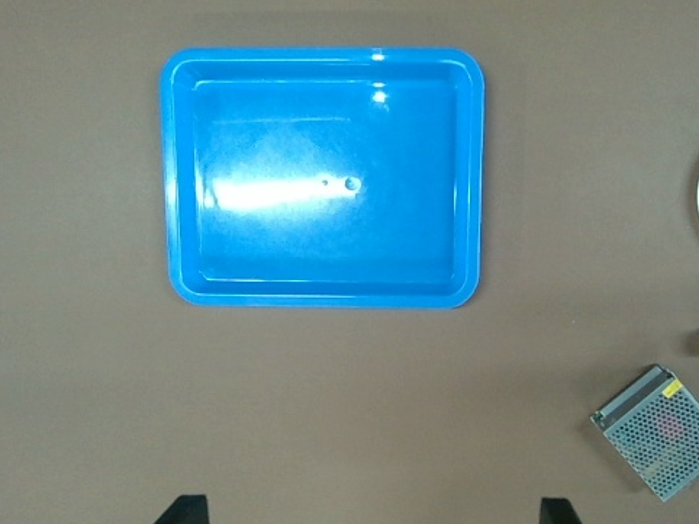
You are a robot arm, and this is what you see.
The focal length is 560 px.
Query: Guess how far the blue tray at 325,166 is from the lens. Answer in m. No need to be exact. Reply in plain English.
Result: The blue tray at 325,166 appears at a camera distance of 0.61 m.
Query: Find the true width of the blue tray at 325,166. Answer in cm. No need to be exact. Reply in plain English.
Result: The width of the blue tray at 325,166 is 33 cm.
